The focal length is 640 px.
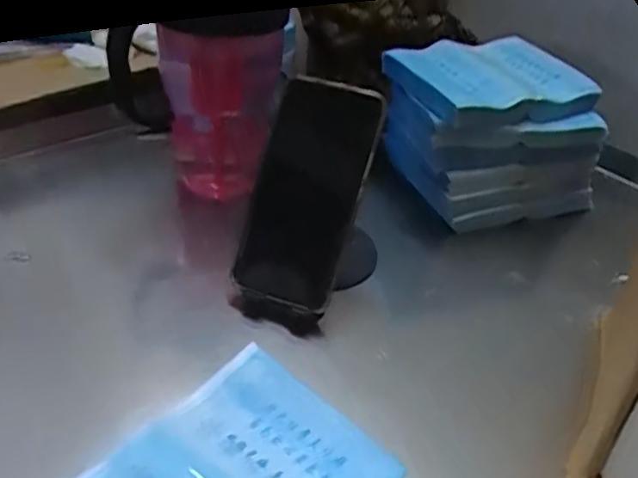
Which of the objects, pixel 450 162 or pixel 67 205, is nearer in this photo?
pixel 450 162

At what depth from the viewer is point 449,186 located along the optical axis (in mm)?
553

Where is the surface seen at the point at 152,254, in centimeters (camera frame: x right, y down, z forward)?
(-15.5, 1.5, 59.2)

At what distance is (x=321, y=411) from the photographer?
0.383m

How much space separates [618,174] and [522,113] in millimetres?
215

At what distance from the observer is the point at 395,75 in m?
0.595

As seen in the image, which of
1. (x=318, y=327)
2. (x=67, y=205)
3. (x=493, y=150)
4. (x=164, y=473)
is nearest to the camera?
(x=164, y=473)

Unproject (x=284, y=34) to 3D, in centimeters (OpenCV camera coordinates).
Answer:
(-2.9, -17.3, 53.6)

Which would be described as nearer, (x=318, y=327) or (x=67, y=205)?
(x=318, y=327)

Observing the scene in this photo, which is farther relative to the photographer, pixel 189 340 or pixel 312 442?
pixel 189 340

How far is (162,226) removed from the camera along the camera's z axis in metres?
0.563

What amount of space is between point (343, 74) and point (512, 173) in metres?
0.210

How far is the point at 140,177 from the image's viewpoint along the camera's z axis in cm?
62.5

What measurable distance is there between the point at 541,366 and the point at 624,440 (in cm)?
18.0

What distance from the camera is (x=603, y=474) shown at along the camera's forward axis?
367mm

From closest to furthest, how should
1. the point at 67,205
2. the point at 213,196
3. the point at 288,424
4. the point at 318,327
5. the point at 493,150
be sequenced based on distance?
the point at 288,424 < the point at 318,327 < the point at 493,150 < the point at 213,196 < the point at 67,205

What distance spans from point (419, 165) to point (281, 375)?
256 millimetres

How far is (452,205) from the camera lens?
1.842ft

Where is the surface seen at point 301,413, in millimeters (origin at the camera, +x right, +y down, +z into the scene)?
(-10, 105, 380)

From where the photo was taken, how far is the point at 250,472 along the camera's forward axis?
34.5 centimetres

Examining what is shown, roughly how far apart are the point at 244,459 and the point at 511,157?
345 mm

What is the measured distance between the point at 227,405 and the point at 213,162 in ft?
0.841

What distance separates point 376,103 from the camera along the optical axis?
0.443 m
